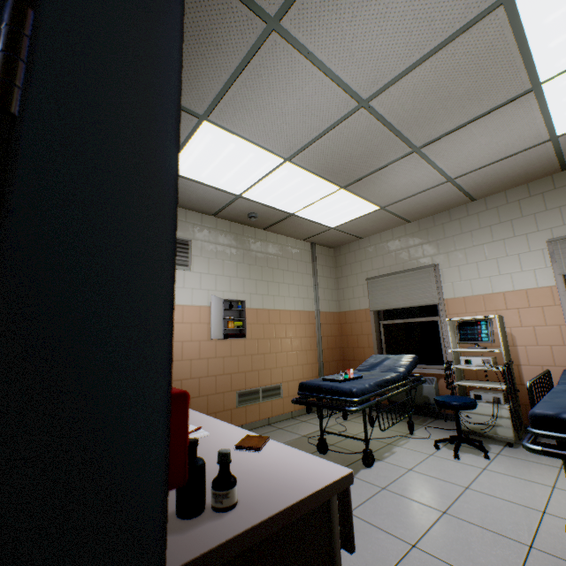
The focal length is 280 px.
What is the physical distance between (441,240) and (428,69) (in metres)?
3.10

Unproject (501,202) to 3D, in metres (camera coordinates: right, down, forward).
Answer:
(3.18, -1.18, 4.12)

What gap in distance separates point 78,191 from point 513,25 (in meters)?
2.83

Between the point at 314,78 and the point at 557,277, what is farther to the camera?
the point at 557,277

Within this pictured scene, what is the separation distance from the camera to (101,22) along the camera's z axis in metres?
0.44

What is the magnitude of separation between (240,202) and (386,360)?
10.6 feet

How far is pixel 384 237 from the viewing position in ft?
18.1

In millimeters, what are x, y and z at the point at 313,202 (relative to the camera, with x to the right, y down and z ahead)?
(450, -1194, 4176)

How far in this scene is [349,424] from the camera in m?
4.32

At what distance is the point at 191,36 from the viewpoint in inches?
73.0

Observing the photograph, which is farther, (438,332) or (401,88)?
(438,332)

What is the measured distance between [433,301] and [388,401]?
6.30ft

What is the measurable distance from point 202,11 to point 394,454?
4.25 m

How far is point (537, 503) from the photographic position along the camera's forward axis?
7.17 ft

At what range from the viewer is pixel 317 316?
563cm

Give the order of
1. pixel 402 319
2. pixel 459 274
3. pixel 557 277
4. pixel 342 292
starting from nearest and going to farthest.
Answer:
pixel 557 277, pixel 459 274, pixel 402 319, pixel 342 292

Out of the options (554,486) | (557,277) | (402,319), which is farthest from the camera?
(402,319)

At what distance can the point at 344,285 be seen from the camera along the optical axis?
611 centimetres

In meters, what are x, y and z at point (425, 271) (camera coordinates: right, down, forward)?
(2.41, -0.20, 4.77)

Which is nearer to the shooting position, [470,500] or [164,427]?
[164,427]

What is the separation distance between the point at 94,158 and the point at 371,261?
565 cm

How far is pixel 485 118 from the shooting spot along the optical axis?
2670mm

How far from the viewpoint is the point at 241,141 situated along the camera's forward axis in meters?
2.84
